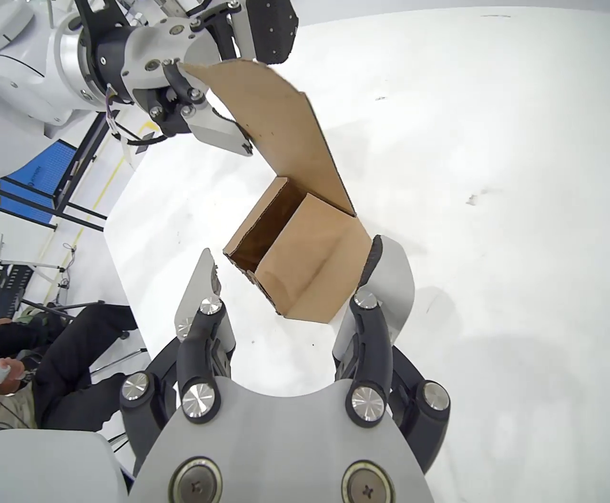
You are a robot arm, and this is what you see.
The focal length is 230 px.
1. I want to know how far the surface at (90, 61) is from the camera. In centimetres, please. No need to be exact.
The surface at (90, 61) lies at roughly 16 centimetres from the camera.
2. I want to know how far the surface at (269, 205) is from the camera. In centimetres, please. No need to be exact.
The surface at (269, 205) lies at roughly 17 centimetres from the camera.
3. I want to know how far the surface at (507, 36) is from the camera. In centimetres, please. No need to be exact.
The surface at (507, 36) lies at roughly 20 centimetres from the camera.
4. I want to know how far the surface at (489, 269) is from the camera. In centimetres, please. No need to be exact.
The surface at (489, 269) lies at roughly 16 centimetres from the camera.
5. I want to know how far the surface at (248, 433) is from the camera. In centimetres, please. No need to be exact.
The surface at (248, 433) lies at roughly 5 centimetres from the camera.
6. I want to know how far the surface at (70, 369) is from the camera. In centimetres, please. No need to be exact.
The surface at (70, 369) lies at roughly 81 centimetres from the camera.
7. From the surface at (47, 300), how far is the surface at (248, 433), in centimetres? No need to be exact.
The direct distance between the surface at (47, 300) and the surface at (248, 433) works out to 384 centimetres.
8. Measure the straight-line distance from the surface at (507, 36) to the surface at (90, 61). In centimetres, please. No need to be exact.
The surface at (507, 36) and the surface at (90, 61) sit about 38 centimetres from each other.
